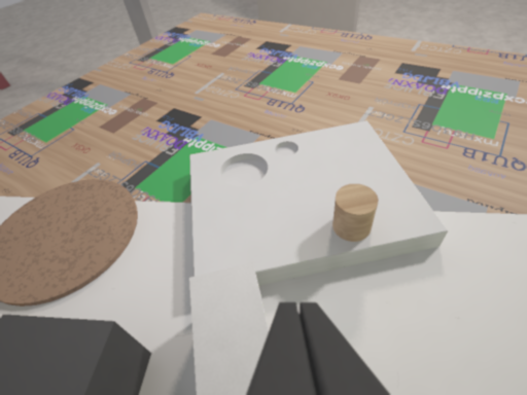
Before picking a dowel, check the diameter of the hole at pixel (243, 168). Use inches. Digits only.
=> 1.4
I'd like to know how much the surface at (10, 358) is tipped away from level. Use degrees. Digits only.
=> 0
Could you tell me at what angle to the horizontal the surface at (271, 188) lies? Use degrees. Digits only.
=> 0
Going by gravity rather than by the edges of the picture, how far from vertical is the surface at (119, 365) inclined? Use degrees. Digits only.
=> 0
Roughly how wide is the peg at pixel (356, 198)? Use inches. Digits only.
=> 0.9
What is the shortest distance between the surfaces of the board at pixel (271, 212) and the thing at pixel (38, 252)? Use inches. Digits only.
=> 1.7
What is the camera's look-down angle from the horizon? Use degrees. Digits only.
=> 47
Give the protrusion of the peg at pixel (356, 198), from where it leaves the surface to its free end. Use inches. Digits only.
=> 1.0
